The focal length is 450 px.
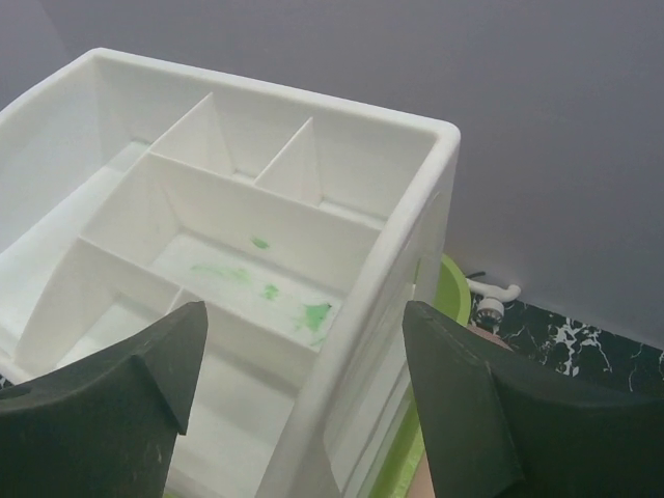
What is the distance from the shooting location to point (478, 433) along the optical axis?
0.281 feet

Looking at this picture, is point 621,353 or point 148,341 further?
point 621,353

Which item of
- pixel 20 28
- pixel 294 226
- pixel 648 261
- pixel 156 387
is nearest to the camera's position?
pixel 156 387

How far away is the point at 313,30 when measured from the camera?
1.828ft

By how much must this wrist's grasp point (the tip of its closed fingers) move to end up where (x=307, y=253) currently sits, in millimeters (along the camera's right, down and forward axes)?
(-2, -18, 63)

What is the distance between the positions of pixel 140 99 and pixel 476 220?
20.05 inches

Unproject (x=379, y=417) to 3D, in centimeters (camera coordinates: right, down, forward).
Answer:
(2.2, 8.1, 21.7)

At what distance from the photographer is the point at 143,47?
714mm

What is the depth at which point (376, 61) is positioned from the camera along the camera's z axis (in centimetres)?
55.1

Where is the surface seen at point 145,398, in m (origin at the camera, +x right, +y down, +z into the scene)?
(-0.040, 0.032, 0.094)

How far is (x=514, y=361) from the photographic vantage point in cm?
9.0

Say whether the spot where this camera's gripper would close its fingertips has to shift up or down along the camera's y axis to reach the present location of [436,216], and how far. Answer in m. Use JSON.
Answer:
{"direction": "up", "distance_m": 0.035}

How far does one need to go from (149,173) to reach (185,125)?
0.032m

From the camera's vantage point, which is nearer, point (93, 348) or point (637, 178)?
point (93, 348)

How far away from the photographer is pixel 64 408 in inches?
2.52

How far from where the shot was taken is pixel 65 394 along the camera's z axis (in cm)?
7.0

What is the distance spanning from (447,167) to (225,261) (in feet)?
0.389

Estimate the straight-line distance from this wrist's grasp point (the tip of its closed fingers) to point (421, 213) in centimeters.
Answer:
5.8

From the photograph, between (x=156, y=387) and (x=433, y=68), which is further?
(x=433, y=68)

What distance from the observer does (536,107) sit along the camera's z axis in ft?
1.663

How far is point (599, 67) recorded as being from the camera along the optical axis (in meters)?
0.453

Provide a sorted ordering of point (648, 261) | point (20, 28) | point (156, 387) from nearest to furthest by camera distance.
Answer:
point (156, 387)
point (648, 261)
point (20, 28)

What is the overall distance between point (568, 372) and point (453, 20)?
486 mm

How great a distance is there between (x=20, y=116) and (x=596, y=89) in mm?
504

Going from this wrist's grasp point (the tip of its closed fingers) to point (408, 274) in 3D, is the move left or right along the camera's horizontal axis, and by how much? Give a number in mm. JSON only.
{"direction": "right", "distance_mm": 41}

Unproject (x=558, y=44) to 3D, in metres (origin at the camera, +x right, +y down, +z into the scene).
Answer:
(0.224, -0.203, 0.456)

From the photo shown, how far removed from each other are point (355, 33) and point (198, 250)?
0.409 m
